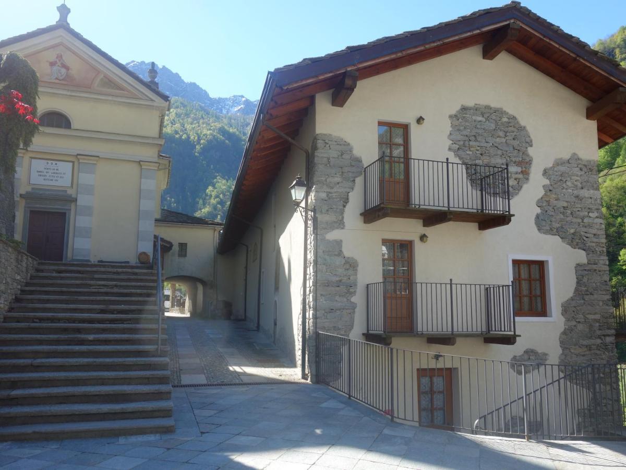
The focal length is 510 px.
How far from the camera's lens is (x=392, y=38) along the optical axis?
9344 mm

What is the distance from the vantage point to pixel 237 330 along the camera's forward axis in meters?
16.9

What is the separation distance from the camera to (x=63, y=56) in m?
11.5

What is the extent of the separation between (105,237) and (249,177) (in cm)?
391

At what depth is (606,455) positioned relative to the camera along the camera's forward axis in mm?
5273

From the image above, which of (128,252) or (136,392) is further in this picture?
(128,252)

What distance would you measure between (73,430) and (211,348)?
728 cm

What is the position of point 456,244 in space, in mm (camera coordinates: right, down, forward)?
(2853, 192, 10094)

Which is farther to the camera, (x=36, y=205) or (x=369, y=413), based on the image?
(x=36, y=205)

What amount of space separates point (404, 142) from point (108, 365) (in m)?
6.85

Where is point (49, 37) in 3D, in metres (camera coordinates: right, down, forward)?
(-5.85, -4.37, 11.23)

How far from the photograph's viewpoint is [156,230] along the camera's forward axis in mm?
23391

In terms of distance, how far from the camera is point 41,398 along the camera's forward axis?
577cm

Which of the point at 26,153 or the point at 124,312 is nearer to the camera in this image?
the point at 124,312

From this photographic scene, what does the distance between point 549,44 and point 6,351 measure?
1100 cm

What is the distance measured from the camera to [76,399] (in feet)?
19.4

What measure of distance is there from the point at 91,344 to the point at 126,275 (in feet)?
8.45

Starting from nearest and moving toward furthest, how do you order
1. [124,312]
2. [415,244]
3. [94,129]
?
[124,312]
[415,244]
[94,129]

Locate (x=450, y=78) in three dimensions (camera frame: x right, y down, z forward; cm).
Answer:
(290, -330, 1069)

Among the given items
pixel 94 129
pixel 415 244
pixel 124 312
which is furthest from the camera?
pixel 94 129

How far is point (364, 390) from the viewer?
24.0ft

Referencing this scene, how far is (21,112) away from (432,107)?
7.40 m

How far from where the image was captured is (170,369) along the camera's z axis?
941 centimetres
